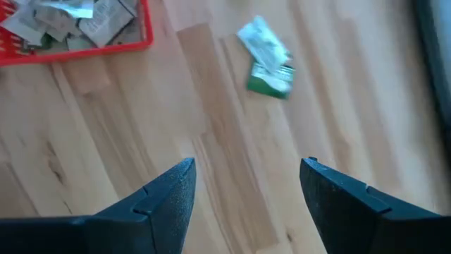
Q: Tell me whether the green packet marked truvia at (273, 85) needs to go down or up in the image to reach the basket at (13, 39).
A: up
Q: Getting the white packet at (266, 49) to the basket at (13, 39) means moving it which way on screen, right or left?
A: left
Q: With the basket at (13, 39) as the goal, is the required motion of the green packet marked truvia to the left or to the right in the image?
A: left
